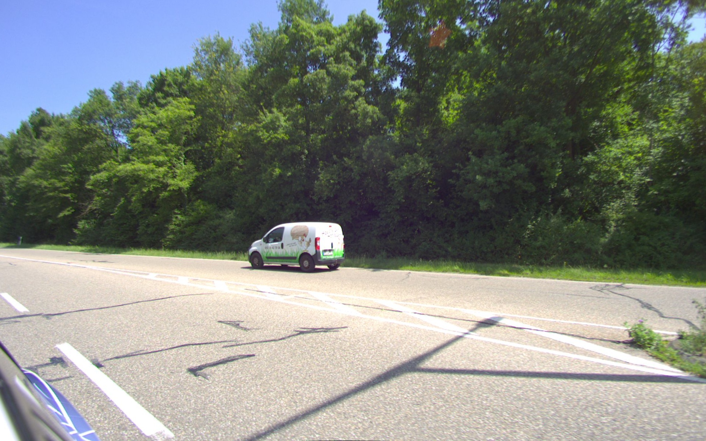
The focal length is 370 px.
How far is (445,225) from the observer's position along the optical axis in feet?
63.8

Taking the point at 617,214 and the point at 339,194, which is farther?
the point at 339,194

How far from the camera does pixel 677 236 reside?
12.4 meters

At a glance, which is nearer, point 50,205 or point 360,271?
point 360,271

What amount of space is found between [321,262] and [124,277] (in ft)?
20.2

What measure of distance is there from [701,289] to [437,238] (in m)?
9.52

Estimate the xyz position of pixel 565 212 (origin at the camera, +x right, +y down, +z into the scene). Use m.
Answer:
(9.53, -0.27, 16.03)

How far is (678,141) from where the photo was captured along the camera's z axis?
15363 millimetres

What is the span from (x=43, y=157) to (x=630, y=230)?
57099mm

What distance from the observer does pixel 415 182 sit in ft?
57.5

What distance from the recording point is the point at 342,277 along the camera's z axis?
11157 mm

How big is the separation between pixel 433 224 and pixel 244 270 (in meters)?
9.57

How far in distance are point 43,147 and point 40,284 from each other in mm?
46590

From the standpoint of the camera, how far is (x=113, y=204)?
34411 millimetres

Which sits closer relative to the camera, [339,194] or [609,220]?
[609,220]

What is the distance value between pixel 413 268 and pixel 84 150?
39858 mm

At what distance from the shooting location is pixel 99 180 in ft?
109

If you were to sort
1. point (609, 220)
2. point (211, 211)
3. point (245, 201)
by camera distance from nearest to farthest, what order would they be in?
1. point (609, 220)
2. point (245, 201)
3. point (211, 211)

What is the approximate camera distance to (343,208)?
64.0ft

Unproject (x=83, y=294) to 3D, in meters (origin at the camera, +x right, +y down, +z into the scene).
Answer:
(-6.07, 1.68, 8.44)

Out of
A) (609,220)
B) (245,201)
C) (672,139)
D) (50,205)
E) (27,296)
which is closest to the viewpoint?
(27,296)

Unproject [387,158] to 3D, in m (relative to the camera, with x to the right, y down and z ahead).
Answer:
(1.92, -2.80, 17.55)

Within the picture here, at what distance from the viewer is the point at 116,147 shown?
41.5 meters
